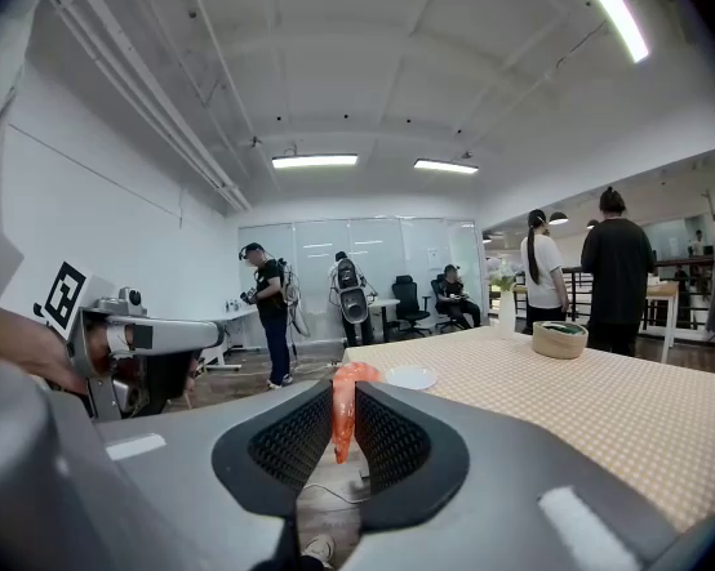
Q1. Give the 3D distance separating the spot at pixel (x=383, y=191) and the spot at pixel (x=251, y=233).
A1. Approx. 2.79 m.

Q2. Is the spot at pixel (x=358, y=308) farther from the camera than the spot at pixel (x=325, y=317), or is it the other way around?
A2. The spot at pixel (x=325, y=317).

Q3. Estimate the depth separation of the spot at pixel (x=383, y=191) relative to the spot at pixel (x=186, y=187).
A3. Approx. 1.87 m.

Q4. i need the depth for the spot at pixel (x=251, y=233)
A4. Approx. 3.24 m.

